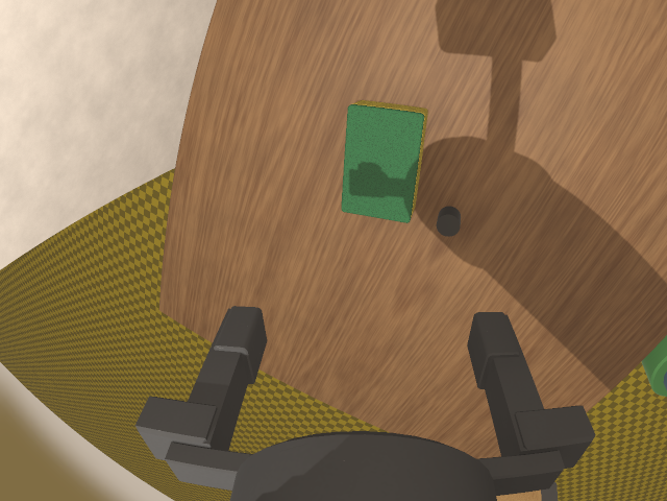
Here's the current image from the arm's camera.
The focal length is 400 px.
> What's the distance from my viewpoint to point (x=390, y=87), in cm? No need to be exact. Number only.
34
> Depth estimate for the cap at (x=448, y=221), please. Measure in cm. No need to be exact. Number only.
36
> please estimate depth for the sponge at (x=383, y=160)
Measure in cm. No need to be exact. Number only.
33
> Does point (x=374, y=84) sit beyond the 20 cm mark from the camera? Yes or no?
Yes
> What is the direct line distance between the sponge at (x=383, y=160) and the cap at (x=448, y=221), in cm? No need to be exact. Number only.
8
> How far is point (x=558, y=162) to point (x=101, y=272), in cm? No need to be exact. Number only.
221
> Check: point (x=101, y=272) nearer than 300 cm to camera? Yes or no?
Yes
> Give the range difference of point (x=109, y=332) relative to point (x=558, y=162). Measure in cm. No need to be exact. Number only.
189
